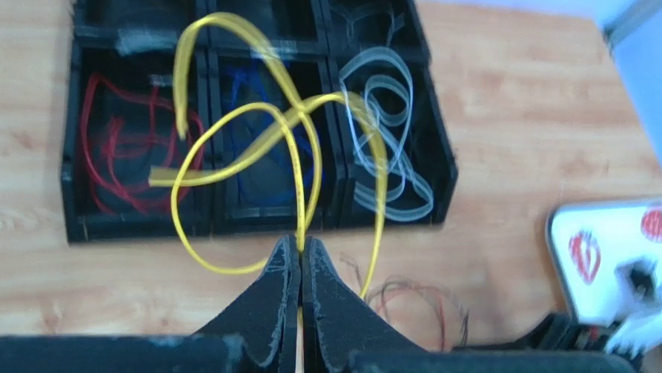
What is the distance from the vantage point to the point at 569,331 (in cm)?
35.3

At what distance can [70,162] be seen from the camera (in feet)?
1.214

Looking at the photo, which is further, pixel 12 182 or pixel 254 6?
pixel 254 6

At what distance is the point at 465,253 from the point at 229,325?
0.501m

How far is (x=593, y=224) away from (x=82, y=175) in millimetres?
586

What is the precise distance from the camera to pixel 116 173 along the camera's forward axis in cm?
45.1

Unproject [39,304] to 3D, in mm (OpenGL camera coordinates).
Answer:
(-249, -101, -394)

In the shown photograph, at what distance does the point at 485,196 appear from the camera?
0.591 metres

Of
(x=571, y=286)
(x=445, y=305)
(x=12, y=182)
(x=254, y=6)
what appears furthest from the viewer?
(x=254, y=6)

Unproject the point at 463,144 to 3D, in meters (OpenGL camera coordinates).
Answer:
(0.165, 0.053, -0.614)

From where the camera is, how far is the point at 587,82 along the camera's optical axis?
2.424 ft

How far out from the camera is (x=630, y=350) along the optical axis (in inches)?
14.59

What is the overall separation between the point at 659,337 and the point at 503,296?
0.180m

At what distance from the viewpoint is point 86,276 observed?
0.414m

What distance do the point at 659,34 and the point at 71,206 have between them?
0.861 meters

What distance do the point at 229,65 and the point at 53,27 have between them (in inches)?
8.21

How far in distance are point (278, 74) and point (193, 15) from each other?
0.103 m

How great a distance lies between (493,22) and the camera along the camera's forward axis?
2.391 feet

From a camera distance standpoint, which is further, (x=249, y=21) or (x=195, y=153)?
(x=249, y=21)

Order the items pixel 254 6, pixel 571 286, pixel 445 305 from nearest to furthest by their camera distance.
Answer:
pixel 445 305
pixel 571 286
pixel 254 6

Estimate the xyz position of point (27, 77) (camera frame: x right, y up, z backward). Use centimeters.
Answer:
(-30.9, 11.1, -47.0)

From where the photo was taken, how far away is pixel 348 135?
46.6cm

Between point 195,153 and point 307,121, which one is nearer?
point 195,153
